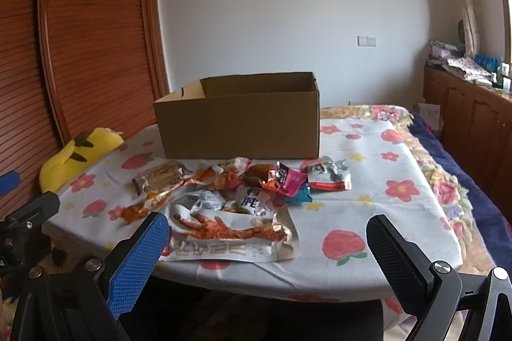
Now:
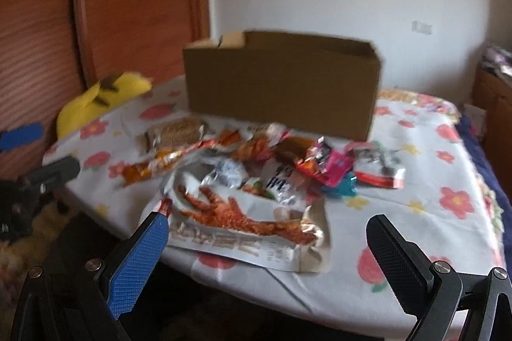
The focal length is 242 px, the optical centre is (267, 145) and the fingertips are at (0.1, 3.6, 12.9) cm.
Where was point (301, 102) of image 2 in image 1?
[257, 137]
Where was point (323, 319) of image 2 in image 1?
[306, 292]
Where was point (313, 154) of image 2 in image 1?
[273, 175]
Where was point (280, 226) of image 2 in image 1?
[257, 230]
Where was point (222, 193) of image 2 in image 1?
[209, 215]
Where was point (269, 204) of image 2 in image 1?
[246, 217]
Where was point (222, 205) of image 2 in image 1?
[211, 223]
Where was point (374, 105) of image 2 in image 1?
[320, 128]
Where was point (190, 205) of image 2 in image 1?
[186, 227]
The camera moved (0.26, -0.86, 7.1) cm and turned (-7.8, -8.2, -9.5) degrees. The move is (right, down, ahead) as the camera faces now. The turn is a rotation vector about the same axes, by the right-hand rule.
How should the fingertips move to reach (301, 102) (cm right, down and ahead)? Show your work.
Same point in image 1: (257, 137)
Lens distortion: small
Without the rotation = (257, 137) rotated by (7.8, 8.2, 9.5) degrees = (296, 105)
Parallax in x = 296 - 301 = -5 px, too small to triangulate
Depth by eye ≈ 33.1 cm
Right of the camera = (x - centre x) * depth / focal length = (301 - 267) * 33.1 / 242 = 4.7 cm
Down from the camera = (y - centre y) * depth / focal length = (102 - 145) * 33.1 / 242 = -5.9 cm
Offset = (right, down, depth) - fingertips = (4.7, -5.9, 33.1) - (0.1, 3.6, 12.9) = (4.6, -9.5, 20.2) cm
Between the fingers? no
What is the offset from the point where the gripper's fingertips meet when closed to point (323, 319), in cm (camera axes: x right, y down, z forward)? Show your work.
Same point in image 1: (306, 292)
Lens distortion: too large to triangulate
Depth by eye ≈ 13.4 cm
Right of the camera ≈ 4.0 cm
Down from the camera ≈ 12.3 cm
Offset = (right, down, depth) - fingertips = (4.0, 12.3, 13.4) - (0.1, 3.6, 12.9) = (3.9, 8.7, 0.5) cm
Between the fingers? no
